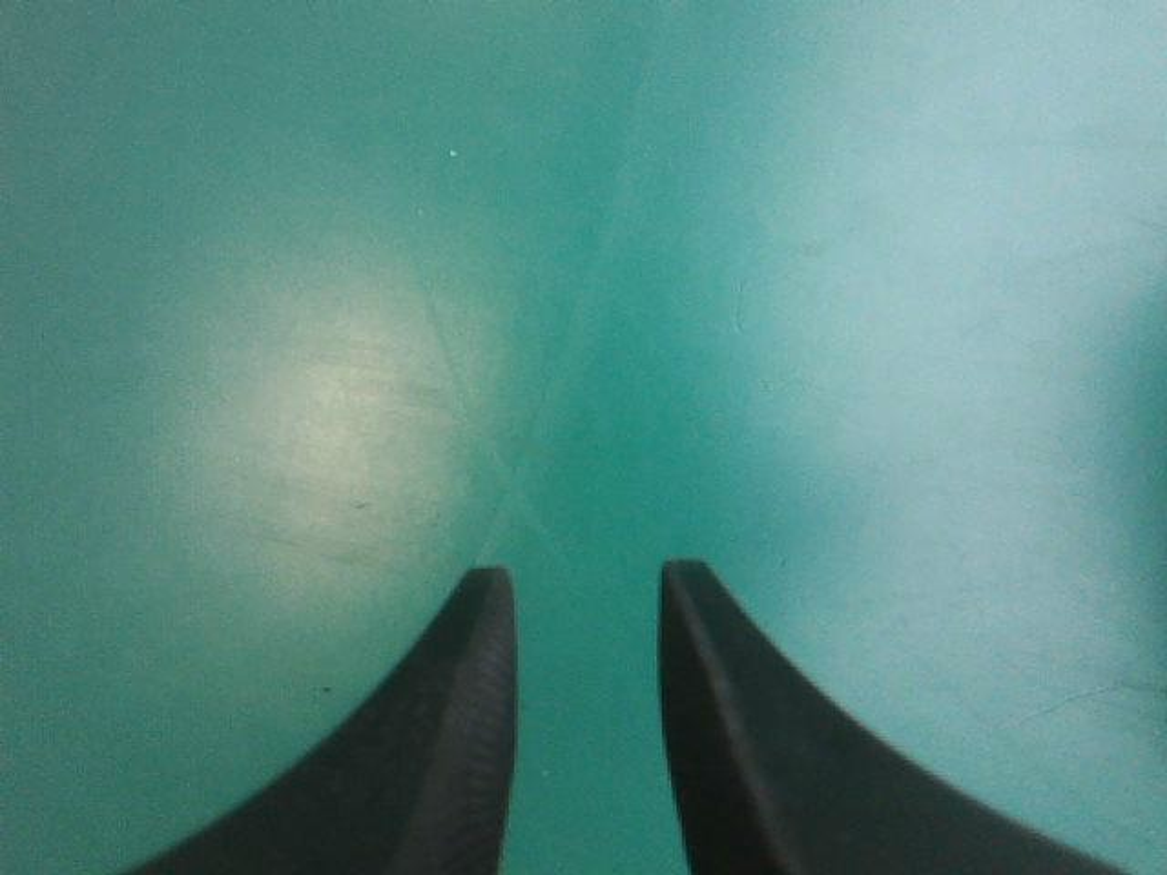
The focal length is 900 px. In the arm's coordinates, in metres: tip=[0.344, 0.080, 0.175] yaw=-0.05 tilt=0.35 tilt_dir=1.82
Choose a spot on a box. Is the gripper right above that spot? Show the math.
Box: at (584, 578)
Where the gripper would land: (626, 511)
Offset right in the picture: about -0.011 m
Offset up in the picture: about -0.017 m
Picture right, in the arm's axes = (cos(yaw), sin(yaw)) = (cos(-0.05), sin(-0.05)) = (0.999, -0.050)
Picture up, in the arm's axes = (-sin(yaw), cos(yaw)) = (0.050, 0.999)
Move = offset right * picture right + offset up * picture up = -0.011 * (0.999, -0.050) + (-0.017) * (0.050, 0.999) = (-0.012, -0.016) m
Target = tip + move = (0.344, 0.080) + (-0.012, -0.016) = (0.332, 0.064) m
Distance to move = sqrt((-0.012)^2 + (-0.016)^2) = 0.02000 m
Lined up (within 0.02 m)? 0.02000 >= 0.02, so no
